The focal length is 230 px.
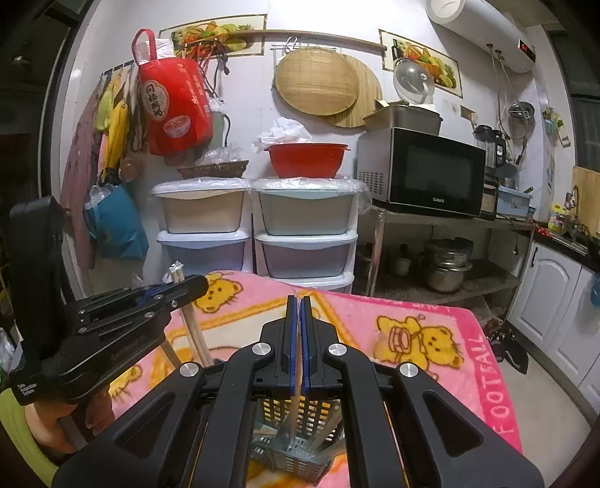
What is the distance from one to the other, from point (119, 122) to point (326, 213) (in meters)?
1.05

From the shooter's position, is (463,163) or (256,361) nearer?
(256,361)

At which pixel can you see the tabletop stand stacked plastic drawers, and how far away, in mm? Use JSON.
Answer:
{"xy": [304, 240], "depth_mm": 724}

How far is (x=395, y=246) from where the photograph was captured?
3.694ft

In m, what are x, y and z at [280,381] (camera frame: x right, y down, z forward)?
(-0.006, 0.047, 0.070)

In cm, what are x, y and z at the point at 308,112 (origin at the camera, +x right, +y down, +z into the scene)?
(4.4, -58.0, 87.4)

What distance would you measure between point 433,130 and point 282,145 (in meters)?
0.55

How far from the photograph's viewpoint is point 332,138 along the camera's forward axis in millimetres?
962

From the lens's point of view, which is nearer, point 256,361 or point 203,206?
point 256,361

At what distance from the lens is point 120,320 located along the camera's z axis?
103 mm

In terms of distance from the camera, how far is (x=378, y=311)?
551 mm

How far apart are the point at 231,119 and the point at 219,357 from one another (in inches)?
37.02

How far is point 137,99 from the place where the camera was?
0.75 meters

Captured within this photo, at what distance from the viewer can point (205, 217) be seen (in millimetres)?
718

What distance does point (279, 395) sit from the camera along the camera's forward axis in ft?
0.23

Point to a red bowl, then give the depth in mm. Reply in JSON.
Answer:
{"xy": [306, 160], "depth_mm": 694}

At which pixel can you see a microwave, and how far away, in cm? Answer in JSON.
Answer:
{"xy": [424, 173], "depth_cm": 66.2}

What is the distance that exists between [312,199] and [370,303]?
1.117ft

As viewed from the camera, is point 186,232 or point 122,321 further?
point 186,232

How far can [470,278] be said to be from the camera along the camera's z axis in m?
1.00
